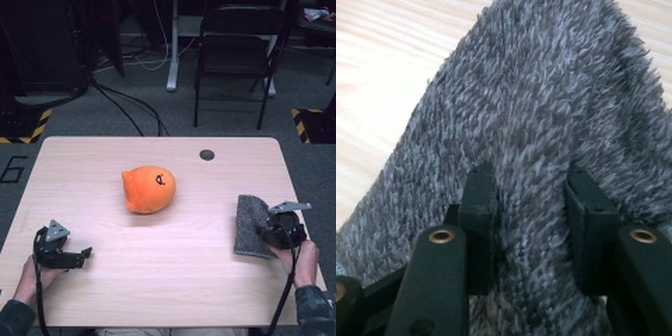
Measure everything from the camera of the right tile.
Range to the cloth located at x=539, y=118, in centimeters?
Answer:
9.5
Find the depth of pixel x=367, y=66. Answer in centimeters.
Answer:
19.7
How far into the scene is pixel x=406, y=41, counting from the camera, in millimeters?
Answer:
207
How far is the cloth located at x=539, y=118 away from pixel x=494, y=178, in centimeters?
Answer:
2.3
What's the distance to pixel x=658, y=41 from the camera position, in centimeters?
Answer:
21.3
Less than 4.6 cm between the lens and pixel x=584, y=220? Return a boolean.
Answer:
false
